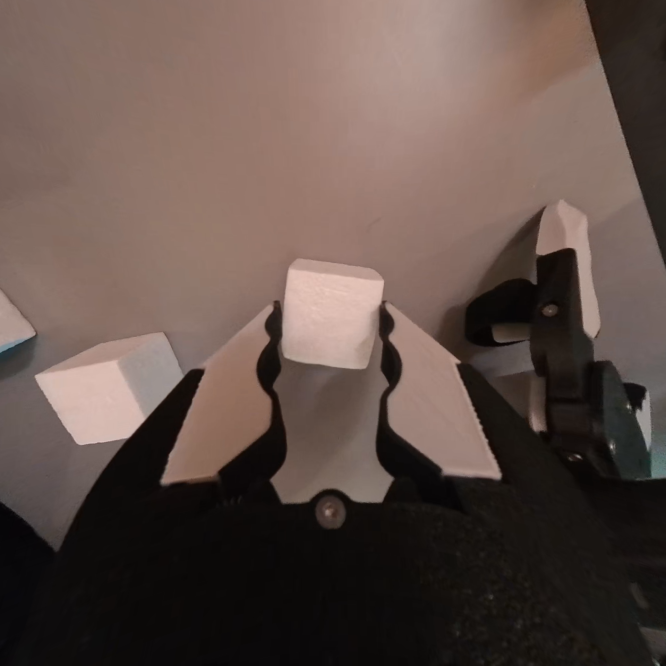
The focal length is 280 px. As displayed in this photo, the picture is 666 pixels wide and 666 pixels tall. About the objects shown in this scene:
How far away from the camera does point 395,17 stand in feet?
0.454

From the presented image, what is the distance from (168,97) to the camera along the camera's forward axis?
0.491 ft

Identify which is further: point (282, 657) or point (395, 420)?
point (395, 420)

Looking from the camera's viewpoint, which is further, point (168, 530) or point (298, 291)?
point (298, 291)

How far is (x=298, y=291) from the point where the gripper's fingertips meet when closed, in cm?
2.4

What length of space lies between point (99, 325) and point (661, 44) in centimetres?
36.0

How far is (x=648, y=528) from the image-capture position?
8.1 cm

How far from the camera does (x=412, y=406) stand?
0.257 feet

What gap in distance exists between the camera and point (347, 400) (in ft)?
0.706

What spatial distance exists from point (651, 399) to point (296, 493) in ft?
0.959

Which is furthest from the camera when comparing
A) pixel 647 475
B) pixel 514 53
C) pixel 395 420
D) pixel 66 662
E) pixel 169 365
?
pixel 169 365

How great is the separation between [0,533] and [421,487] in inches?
15.32

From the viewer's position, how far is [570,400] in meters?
0.106

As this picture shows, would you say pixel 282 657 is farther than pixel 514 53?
No

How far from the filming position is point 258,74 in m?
0.146

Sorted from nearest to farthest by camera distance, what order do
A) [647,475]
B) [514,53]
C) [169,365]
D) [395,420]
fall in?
[395,420] < [647,475] < [514,53] < [169,365]

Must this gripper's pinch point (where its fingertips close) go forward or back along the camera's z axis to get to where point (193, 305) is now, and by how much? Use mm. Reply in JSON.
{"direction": "forward", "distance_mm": 36}

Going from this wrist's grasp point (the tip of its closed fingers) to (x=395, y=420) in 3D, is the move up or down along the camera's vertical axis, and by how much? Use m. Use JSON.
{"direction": "down", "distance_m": 0.037}

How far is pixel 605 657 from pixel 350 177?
7.32 inches

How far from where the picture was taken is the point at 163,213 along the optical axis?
0.556 ft

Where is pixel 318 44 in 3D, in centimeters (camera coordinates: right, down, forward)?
(-0.7, -14.7, 14.2)

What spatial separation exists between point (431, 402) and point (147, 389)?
0.168 m

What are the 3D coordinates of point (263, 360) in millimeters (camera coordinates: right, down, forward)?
(-24, 9, 97)

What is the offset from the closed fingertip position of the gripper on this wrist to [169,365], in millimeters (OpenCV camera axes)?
(-113, 36, 41)

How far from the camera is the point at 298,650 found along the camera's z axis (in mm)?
37

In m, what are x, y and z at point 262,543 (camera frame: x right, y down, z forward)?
(-0.012, 0.036, 0.047)

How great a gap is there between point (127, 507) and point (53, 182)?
8.06 inches
